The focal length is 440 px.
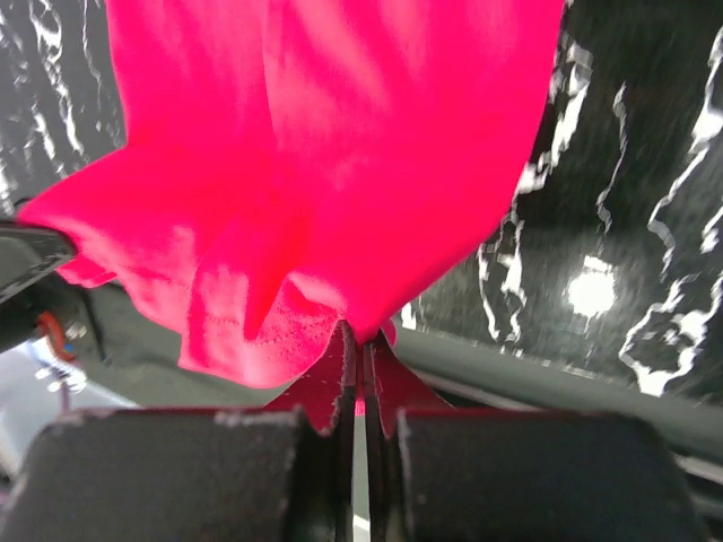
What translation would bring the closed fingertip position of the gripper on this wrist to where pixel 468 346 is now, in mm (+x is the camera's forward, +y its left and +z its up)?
(59, -50, -14)

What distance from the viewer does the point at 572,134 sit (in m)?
0.153

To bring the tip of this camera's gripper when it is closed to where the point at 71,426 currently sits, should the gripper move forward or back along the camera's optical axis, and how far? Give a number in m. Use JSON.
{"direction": "back", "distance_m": 0.116}

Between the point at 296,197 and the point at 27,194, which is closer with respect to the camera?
the point at 296,197

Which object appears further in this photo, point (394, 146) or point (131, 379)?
point (131, 379)

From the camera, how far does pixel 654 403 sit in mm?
177

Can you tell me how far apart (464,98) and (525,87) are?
0.022 m

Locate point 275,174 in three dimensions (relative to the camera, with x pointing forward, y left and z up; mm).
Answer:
(210, 43, 48)

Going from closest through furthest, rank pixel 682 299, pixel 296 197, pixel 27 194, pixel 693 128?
pixel 693 128 → pixel 682 299 → pixel 296 197 → pixel 27 194

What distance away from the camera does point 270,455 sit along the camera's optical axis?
3.2 centimetres

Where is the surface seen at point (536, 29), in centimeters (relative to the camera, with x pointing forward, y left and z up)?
(14.3, -5.5, 8.0)

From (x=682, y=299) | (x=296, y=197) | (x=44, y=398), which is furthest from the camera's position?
(x=44, y=398)

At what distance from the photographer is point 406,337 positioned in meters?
0.223

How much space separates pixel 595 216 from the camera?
16.0cm

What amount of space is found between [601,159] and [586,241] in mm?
30

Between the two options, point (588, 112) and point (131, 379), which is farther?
point (131, 379)

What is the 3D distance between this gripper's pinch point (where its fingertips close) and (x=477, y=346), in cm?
7.9

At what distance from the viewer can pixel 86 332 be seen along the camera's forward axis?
14.98 inches

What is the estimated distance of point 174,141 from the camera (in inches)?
8.94

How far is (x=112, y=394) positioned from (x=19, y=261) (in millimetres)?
267

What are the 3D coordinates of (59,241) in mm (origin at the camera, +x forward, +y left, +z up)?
(188, 132, 15)

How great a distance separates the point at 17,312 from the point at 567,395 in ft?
1.430

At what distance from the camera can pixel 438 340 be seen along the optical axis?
214 millimetres

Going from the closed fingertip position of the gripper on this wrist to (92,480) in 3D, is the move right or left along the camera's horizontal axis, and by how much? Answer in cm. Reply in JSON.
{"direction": "left", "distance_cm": 1.8}

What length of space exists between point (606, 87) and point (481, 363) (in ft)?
0.406

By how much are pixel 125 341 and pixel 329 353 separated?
0.311 meters

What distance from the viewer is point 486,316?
19.7 centimetres
